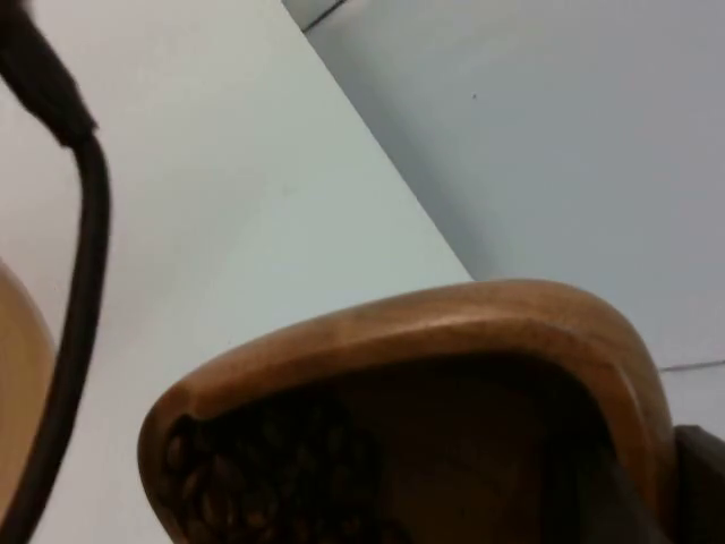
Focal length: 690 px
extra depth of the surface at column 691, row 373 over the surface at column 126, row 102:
16 centimeters.
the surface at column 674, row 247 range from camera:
51 centimeters.
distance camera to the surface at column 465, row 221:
60 centimeters.
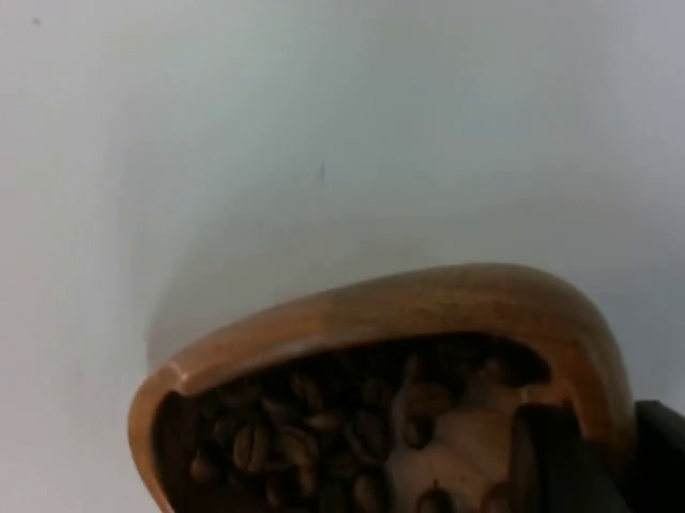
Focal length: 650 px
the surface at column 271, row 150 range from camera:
14 centimeters.
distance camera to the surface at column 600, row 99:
14 centimeters.
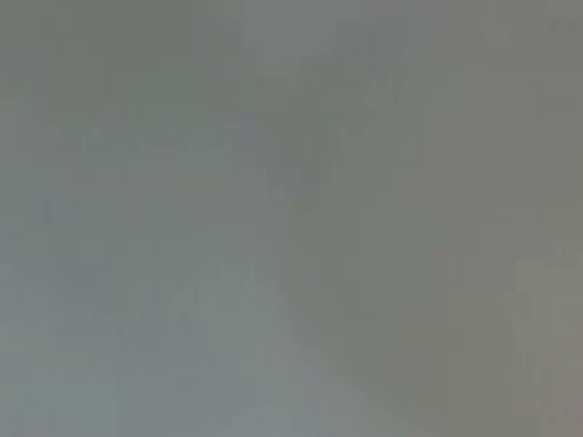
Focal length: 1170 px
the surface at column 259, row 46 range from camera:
22 centimeters.
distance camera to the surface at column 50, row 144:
22 centimeters.
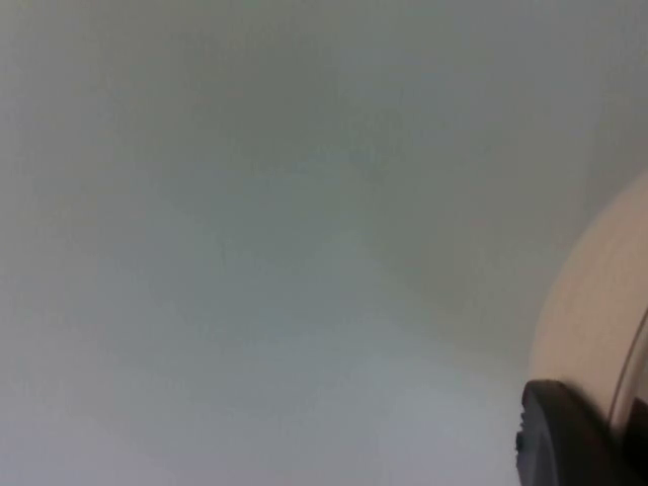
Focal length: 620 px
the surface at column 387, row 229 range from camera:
22 centimeters.
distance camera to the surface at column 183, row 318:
23 centimeters.
